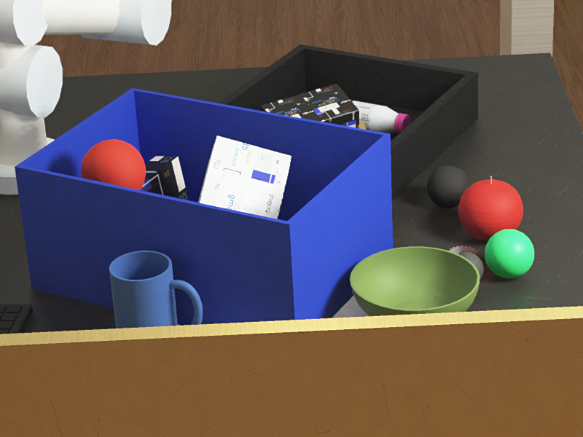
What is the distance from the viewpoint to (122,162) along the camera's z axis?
2.00m

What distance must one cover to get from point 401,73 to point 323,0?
2.27 meters

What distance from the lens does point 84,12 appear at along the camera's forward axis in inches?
90.51

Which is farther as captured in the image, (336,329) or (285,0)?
(285,0)

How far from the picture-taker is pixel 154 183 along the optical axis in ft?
6.94

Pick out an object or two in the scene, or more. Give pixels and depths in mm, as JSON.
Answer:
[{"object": "mug", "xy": [147, 291], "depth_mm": 1871}]

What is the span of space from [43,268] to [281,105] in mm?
444

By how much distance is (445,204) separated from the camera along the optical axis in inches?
86.53

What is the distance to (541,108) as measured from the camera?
249.6cm

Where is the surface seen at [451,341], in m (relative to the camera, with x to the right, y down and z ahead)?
(0.142, 0.110, 1.467)

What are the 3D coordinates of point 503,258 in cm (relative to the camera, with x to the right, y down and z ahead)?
(25.9, 4.8, 200.9)

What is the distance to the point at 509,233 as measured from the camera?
6.629 ft

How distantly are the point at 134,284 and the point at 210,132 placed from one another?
35.6 centimetres

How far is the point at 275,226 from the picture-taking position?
1842 millimetres

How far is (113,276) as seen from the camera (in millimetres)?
1878

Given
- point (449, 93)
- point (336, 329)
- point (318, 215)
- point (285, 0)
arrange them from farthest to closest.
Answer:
point (285, 0)
point (449, 93)
point (318, 215)
point (336, 329)

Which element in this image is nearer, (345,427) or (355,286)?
(345,427)

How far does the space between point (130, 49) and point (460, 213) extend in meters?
2.46
